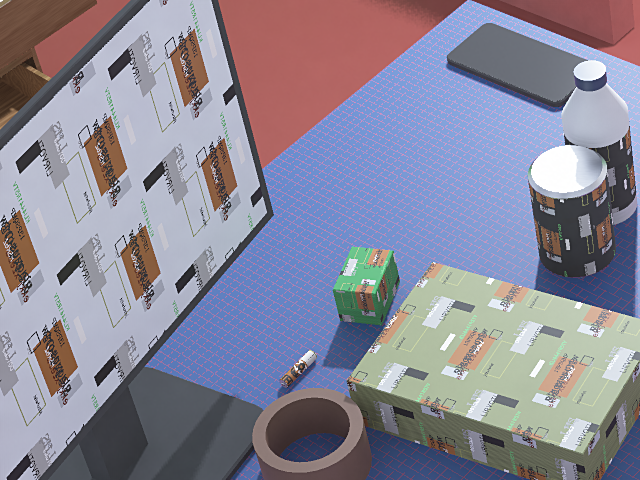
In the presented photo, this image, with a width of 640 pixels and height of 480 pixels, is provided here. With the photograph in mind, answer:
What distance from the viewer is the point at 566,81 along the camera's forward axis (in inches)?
85.62

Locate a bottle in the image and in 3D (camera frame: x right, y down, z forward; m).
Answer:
[603, 132], at (0.266, -0.101, 1.935)

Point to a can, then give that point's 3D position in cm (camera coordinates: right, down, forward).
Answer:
[572,211], at (23.3, -2.6, 190.6)

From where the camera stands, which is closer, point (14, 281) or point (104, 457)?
point (14, 281)

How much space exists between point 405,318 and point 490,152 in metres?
0.30

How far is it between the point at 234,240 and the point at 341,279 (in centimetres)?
11.8

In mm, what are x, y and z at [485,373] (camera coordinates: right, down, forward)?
(146, 118, 1818)

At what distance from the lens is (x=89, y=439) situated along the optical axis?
182.9cm

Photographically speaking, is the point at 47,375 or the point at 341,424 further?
the point at 341,424

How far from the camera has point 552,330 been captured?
6.041ft

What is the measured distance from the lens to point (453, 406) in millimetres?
1796

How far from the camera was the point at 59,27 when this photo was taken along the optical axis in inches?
123.51

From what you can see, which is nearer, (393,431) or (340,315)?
(393,431)

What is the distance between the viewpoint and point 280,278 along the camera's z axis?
2.04m

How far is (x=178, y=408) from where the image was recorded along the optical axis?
192.2 centimetres

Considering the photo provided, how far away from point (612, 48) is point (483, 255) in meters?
1.63

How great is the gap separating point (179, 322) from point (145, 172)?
170mm

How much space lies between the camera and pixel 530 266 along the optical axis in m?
1.99

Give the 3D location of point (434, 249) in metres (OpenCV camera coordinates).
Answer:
(0.113, 0.009, 2.033)
